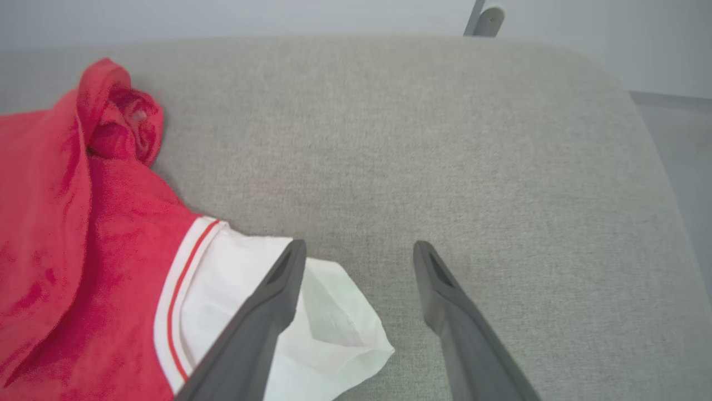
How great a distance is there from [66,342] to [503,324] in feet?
0.85

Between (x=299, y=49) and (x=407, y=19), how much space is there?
0.23 metres

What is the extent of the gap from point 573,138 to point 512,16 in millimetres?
308

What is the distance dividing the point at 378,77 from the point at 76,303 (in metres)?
0.27

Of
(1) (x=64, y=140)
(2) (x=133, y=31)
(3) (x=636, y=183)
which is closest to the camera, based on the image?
(1) (x=64, y=140)

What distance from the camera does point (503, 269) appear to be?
0.18 meters

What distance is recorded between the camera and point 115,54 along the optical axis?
26.0cm

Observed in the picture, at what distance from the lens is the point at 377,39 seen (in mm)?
270

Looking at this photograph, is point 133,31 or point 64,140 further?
point 133,31

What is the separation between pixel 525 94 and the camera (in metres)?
0.25

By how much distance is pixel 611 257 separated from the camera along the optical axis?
0.19 metres

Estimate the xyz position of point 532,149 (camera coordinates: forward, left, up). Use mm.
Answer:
(223, -144, 41)

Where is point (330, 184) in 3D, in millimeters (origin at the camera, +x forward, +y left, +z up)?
(201, 19, 11)

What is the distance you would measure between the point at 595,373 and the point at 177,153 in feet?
1.07

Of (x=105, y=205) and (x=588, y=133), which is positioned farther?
(x=588, y=133)

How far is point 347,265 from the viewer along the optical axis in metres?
0.18

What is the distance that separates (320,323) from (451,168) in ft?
0.47

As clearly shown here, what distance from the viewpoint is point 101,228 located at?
0.17m

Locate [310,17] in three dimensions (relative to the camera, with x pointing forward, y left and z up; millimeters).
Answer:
(393, 67, 263)

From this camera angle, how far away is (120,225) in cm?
16.8

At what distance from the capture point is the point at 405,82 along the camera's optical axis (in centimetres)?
24.4

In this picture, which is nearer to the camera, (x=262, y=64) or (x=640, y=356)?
(x=640, y=356)

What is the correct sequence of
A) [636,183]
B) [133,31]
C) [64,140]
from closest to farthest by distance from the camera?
[64,140]
[636,183]
[133,31]
